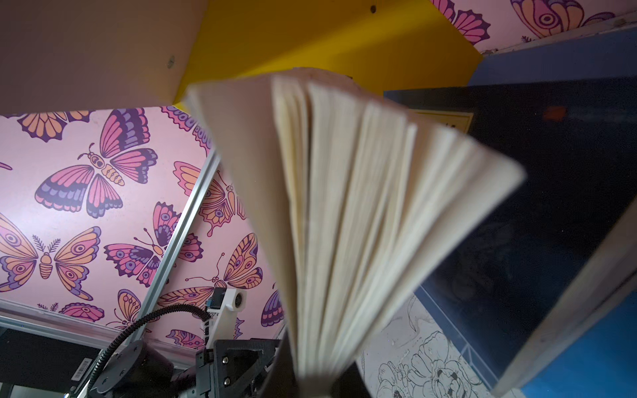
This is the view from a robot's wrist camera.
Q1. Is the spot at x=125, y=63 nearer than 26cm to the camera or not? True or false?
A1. True

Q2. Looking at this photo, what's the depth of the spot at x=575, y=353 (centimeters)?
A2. Approx. 10.8cm

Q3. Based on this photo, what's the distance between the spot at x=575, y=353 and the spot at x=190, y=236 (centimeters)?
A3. Approx. 66.6cm

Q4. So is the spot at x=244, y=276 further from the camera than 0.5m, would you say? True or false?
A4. True

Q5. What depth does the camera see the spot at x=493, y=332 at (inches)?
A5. Approx. 4.1in

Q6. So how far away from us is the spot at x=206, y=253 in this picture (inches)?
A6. Approx. 24.3in

